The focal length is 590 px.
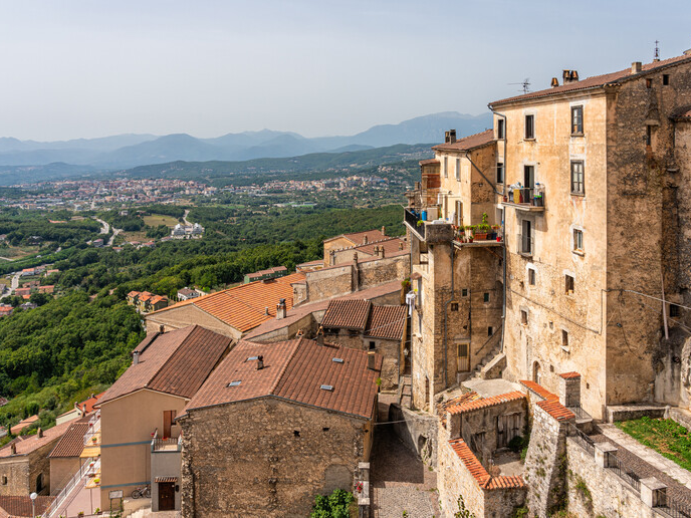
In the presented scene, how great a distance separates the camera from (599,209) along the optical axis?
2028cm

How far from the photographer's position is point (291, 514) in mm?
26090

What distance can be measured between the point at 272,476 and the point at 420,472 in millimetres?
6619

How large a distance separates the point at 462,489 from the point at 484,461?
1.77 m

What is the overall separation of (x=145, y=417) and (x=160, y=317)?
50.3 feet

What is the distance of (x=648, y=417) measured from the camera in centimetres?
2046

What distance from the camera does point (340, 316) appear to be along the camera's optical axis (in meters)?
35.4

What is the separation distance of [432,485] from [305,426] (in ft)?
19.8

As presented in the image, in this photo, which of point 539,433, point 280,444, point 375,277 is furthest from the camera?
point 375,277

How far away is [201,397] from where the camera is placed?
2718 cm

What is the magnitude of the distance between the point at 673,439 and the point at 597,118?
1111 cm

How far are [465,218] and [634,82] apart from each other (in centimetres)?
1099

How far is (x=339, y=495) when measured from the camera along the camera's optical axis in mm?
25406

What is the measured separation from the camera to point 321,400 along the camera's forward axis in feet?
85.7

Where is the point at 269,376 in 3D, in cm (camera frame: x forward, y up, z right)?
(2753, -553, -354)

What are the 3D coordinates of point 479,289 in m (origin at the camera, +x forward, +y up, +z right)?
(28.36, -1.50, 6.54)

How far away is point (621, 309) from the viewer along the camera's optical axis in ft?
66.7

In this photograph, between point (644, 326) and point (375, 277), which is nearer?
point (644, 326)

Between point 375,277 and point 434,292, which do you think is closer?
point 434,292

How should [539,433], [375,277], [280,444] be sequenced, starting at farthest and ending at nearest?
[375,277], [280,444], [539,433]

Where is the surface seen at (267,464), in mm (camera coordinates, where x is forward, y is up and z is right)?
(25901, -9052, -3423)

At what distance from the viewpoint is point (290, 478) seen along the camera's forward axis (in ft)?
85.2

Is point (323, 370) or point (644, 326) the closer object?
point (644, 326)
